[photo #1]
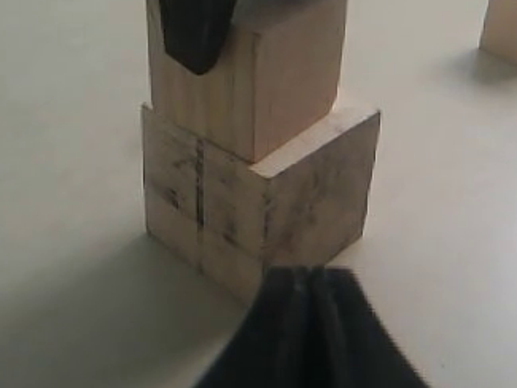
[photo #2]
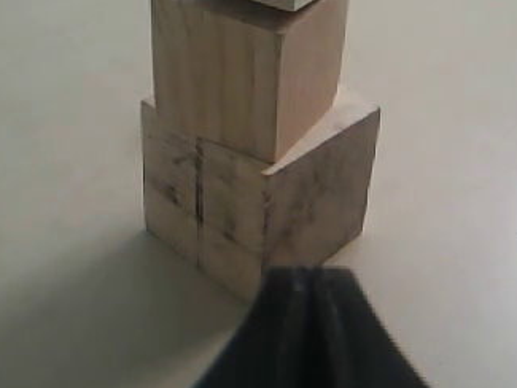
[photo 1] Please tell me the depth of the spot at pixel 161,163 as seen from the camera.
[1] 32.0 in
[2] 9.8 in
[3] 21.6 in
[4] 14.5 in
4

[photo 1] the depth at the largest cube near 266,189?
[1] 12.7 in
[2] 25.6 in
1

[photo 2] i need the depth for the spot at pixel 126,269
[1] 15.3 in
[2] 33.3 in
1

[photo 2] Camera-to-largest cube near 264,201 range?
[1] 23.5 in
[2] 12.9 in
2

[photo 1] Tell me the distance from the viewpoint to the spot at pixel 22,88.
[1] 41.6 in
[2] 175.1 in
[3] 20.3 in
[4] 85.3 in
3

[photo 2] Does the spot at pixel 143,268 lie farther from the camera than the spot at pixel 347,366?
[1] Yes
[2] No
1

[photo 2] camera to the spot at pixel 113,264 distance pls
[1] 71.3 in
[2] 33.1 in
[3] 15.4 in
3

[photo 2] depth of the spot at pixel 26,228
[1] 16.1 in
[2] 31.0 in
1

